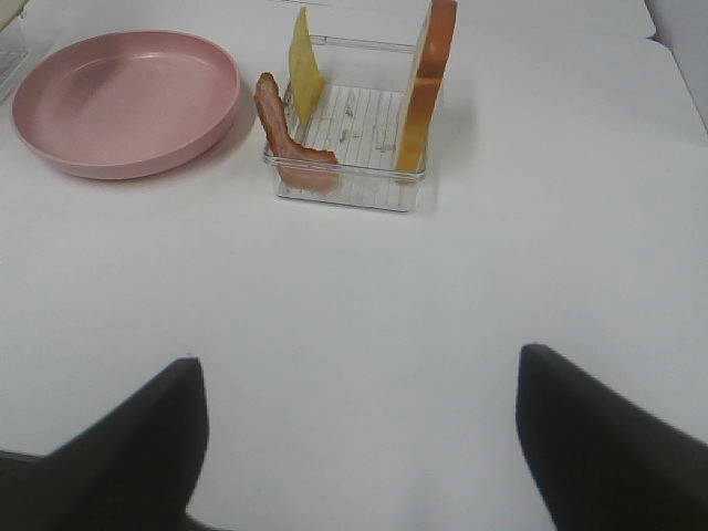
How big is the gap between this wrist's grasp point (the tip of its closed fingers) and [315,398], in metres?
0.251

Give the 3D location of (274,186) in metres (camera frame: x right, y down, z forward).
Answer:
(-0.067, -0.050, 0.465)

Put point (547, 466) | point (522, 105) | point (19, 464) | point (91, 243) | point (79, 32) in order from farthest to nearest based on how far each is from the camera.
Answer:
point (79, 32)
point (522, 105)
point (91, 243)
point (19, 464)
point (547, 466)

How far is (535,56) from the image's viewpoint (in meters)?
0.616

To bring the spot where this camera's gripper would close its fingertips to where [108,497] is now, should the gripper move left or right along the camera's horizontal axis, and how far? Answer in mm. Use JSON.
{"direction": "left", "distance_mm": 33}

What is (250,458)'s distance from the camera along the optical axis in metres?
0.336

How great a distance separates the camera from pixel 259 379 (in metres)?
0.367

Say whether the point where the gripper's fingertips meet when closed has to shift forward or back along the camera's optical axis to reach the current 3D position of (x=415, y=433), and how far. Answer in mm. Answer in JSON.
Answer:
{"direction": "forward", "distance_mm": 228}

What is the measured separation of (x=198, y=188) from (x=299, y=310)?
0.504ft

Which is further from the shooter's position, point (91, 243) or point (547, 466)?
point (91, 243)

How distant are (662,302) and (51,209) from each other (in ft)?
1.585

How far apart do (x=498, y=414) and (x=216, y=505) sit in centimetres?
18.0

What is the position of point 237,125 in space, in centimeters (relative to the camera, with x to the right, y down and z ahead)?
(-11.3, -11.5, 53.2)

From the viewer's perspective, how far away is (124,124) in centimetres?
51.9

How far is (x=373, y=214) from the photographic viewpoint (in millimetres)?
464

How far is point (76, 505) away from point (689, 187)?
54.5 centimetres

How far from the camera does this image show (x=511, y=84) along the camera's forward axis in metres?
0.584

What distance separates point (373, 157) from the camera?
511 millimetres

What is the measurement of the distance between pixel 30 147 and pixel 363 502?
37.9 cm

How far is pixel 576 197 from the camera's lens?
483mm

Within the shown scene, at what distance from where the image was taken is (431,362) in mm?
379

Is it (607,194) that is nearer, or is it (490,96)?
(607,194)

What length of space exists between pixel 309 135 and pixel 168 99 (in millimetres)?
144

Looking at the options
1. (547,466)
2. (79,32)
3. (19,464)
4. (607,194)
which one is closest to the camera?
(547,466)

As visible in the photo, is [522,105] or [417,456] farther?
[522,105]

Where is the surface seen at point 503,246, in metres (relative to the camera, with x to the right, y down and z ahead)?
(0.120, 0.000, 0.446)

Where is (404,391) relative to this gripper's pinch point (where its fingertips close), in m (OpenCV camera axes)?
(0.032, 0.065, 0.245)
